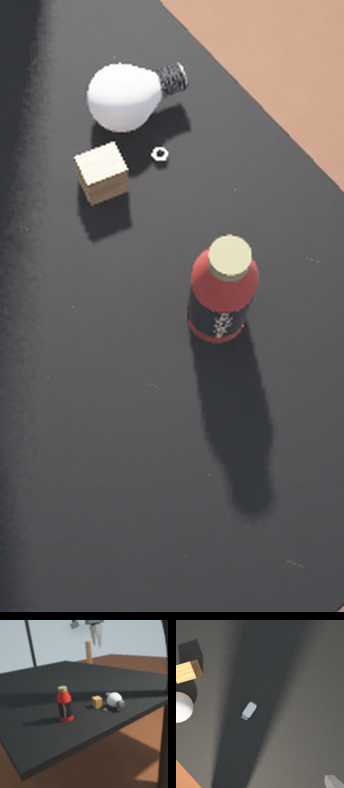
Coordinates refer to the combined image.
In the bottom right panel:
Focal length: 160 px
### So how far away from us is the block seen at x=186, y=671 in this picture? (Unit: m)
0.274 meters

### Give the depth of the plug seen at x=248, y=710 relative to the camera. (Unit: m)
0.334 meters

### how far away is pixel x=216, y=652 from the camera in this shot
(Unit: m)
0.302 meters

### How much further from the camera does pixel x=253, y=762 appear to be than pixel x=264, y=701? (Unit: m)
0.055 meters

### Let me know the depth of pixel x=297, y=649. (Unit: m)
0.304 meters

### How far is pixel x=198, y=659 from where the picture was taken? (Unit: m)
0.305 meters

